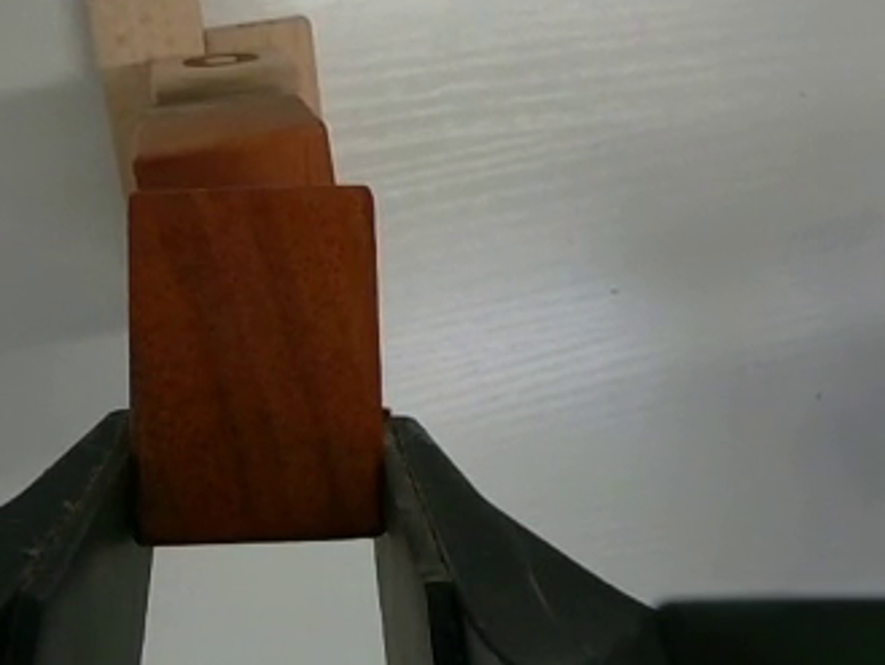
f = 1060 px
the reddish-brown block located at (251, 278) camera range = 13 centimetres
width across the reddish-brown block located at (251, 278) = 3 centimetres
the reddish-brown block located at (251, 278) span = 4 centimetres
